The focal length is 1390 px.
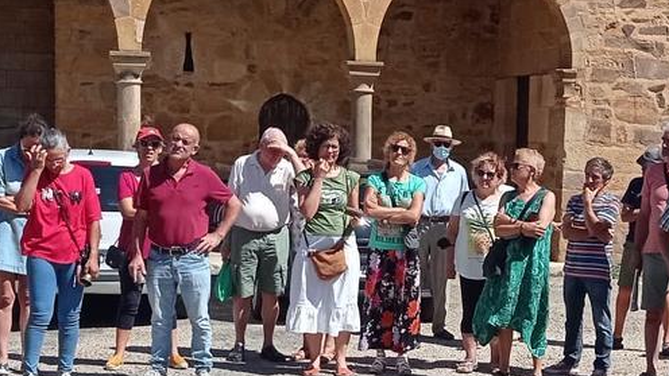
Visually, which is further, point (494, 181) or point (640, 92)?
point (640, 92)

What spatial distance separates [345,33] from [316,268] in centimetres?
936

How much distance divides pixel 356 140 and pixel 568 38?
8.88 feet

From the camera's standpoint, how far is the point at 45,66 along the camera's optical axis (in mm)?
19627

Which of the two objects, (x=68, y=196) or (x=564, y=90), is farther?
(x=564, y=90)

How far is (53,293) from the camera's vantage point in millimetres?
8177

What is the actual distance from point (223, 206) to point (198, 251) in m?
0.37

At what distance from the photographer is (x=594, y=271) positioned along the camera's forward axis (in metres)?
8.91

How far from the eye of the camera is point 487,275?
874 centimetres

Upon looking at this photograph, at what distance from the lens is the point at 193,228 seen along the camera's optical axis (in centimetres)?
843

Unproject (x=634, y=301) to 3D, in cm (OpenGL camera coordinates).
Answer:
(290, -109, -1323)

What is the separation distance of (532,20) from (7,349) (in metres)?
10.2

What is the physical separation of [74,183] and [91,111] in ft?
32.2

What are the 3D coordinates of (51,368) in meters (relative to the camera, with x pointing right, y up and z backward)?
(-1.82, -1.17, -9.11)

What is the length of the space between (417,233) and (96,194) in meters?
2.10

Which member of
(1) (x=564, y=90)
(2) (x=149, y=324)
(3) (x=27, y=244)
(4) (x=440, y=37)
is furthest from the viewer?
(4) (x=440, y=37)

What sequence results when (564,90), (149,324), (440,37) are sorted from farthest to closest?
1. (440,37)
2. (564,90)
3. (149,324)

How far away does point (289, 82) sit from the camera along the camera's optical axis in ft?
60.4

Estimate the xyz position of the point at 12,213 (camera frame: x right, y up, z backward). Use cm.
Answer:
(-186, -15, -827)

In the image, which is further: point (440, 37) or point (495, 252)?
point (440, 37)

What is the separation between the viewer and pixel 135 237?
28.4 ft

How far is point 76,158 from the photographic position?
37.7 feet

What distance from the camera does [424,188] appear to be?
9.08 metres
